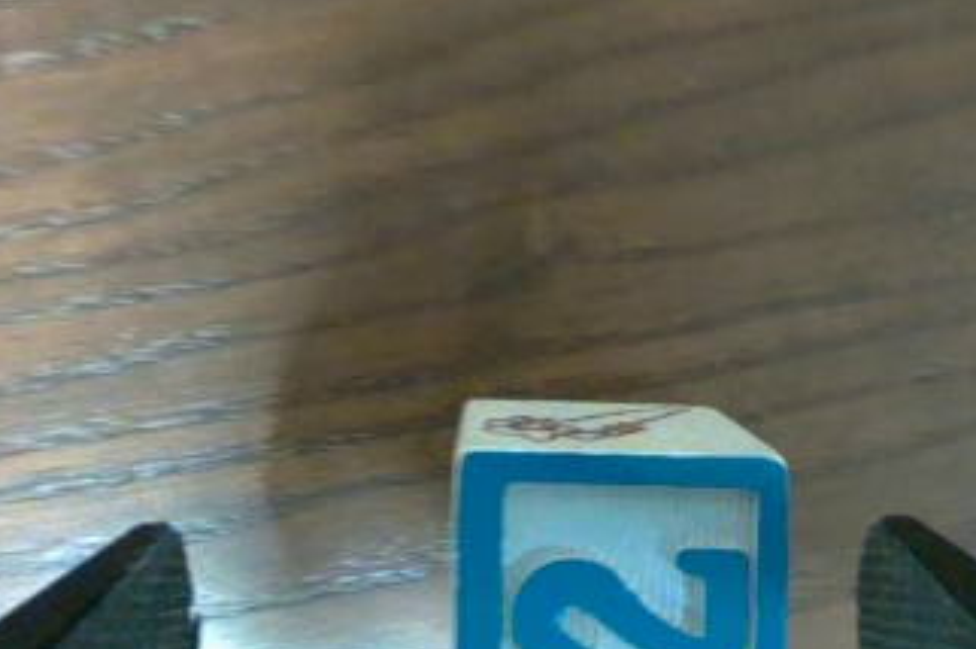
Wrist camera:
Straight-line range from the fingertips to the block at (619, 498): 1.8 centimeters.
